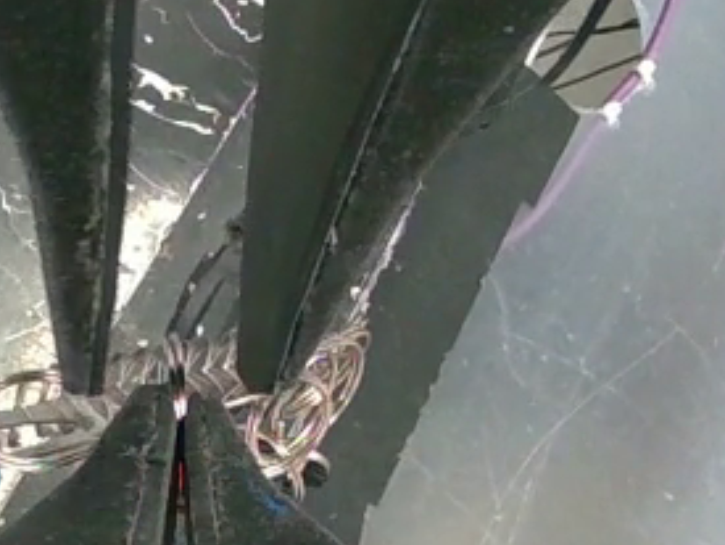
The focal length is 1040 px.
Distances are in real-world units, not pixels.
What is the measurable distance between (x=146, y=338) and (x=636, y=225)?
293 mm

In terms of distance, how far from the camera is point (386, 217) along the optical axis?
0.362 ft

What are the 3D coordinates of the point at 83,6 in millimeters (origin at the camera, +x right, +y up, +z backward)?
(-22, 21, -80)

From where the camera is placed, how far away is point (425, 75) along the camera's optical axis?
0.311 ft

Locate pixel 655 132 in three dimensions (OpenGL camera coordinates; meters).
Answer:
(0.161, 0.078, -0.613)

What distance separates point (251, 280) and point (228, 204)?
340 mm

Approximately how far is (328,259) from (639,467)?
1.627 feet

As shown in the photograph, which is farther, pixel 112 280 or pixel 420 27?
pixel 112 280

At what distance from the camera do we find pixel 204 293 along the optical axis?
1.496ft

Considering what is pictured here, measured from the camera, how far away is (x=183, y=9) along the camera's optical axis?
463 millimetres

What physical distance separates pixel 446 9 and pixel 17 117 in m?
0.038

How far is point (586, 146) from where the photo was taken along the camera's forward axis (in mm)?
584

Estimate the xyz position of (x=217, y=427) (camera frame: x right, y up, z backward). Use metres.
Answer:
(-0.017, -0.019, -0.122)

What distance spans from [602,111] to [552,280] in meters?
0.104

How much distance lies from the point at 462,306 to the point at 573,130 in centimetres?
12.6

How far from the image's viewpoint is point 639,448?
57.7cm

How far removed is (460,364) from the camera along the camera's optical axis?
0.520 meters

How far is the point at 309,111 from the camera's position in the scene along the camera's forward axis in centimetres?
11.2

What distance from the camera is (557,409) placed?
549mm
